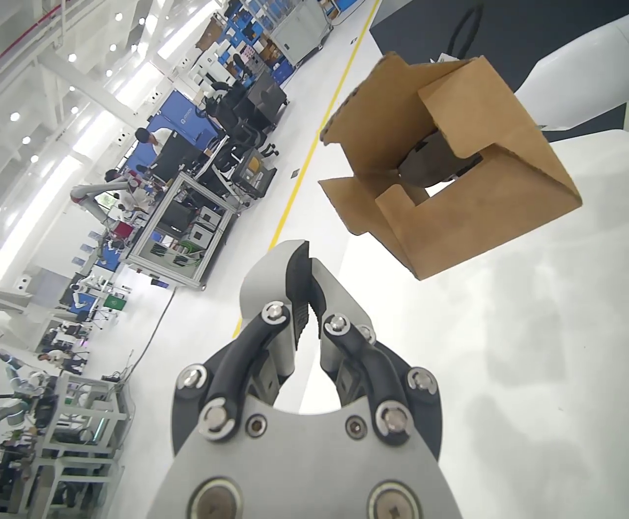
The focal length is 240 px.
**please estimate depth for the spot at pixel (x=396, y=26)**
The spot at pixel (x=396, y=26) sits about 76.2 cm away.

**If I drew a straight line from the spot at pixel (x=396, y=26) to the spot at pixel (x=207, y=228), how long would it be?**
Best guess: 278.5 cm.

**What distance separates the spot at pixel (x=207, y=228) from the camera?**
I'd say 301.5 cm.

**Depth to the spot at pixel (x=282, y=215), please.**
248.0 cm, roughly.

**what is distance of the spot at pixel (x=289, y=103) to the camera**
Roughly 426.2 cm.

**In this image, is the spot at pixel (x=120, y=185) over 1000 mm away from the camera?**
yes

